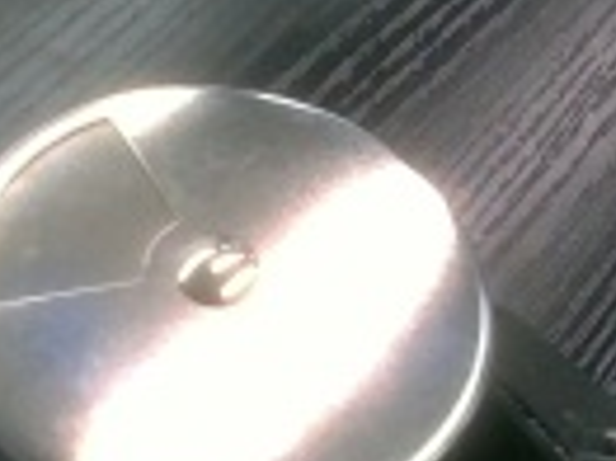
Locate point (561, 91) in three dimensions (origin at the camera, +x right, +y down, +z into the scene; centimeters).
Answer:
(4.7, -2.6, 21.6)

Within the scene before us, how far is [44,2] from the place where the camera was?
208 millimetres

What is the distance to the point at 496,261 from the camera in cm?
18.4

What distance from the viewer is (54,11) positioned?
206 millimetres

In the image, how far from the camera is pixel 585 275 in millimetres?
187

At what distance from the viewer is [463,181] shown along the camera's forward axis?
0.195m

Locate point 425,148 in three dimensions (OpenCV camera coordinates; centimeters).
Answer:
(2.0, -1.5, 19.9)

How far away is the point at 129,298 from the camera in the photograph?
0.062 m

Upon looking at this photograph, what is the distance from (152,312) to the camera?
0.204ft

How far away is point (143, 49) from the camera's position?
20.4 cm

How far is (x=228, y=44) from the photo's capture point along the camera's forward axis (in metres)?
0.209

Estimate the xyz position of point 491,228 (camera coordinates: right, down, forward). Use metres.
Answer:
(0.030, 0.000, 0.189)
